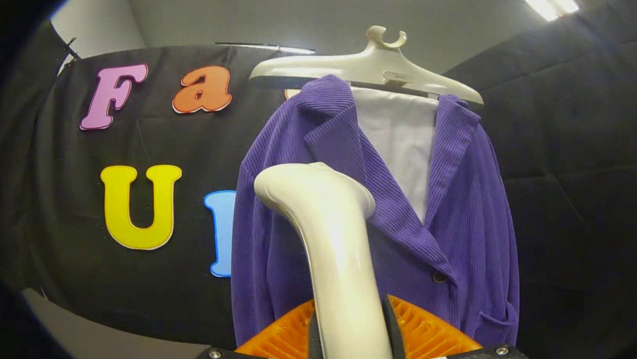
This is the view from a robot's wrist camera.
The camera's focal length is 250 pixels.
- If you measured from the camera, would the dark button near (439, 277) or pixel (546, 261) be closer? Tell me briefly.
- The dark button near (439, 277) sits closer.
- Depth estimate for pixel (268, 233), please. Tell me briefly.
- Somewhere near 23.3cm.
- Taking 160cm as the threshold, is pixel (257, 34) beyond it from the camera?
- yes
- How far does the dark button near (439, 277) sit from the purple ribbed jacket near (472, 225)? Tell me briefly.
- It comes to 8.7cm.
- How long would a straight line from pixel (234, 91) to pixel (404, 356) be? Tell me briefly.
- My estimate is 97.1cm.
